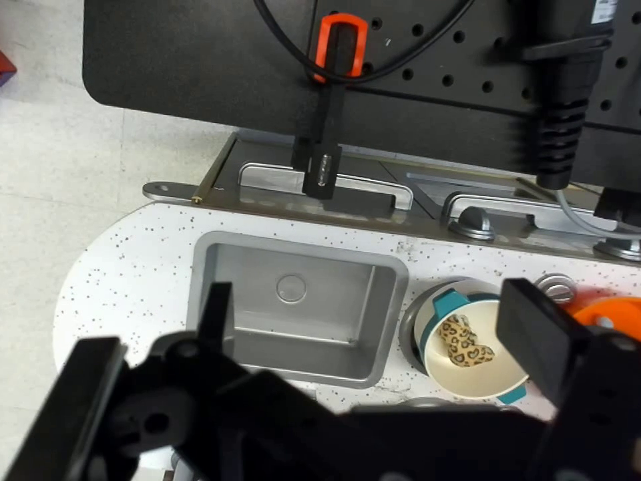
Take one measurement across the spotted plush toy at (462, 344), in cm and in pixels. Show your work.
Physical size ≈ 3.9 cm
Endpoints: (448, 355), (475, 335)
Size in the image = √((475 - 448)² + (355 - 335)²) = 34 px
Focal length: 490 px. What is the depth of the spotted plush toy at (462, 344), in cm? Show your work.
Depth = focal length × physical size / size in the image = 490 × 3.9 / 34 = 56.2 cm
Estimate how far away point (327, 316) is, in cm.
67.9
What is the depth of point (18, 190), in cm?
123.2
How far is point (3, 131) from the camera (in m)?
1.18
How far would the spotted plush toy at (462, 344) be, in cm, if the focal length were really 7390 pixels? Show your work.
Depth = focal length × physical size / size in the image = 7390 × 3.9 / 34 = 847.7 cm
